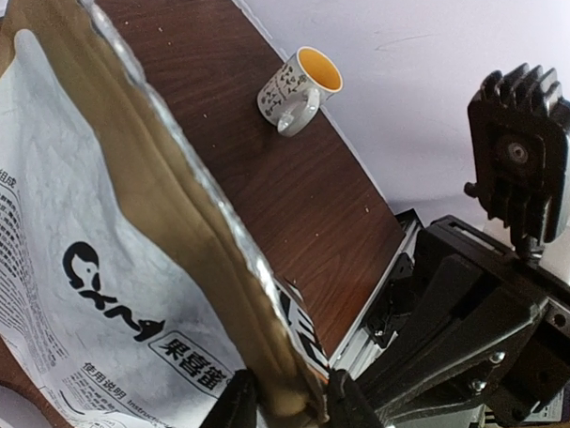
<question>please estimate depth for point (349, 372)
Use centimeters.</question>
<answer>43.6 centimeters</answer>
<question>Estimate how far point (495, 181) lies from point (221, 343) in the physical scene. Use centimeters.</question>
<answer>10.3 centimeters</answer>
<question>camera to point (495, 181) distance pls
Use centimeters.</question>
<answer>9.0 centimeters</answer>
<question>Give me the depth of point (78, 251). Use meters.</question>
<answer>0.081 meters</answer>
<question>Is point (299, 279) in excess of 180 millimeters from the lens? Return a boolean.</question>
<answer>true</answer>
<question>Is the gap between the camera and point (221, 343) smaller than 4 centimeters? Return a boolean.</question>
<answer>false</answer>
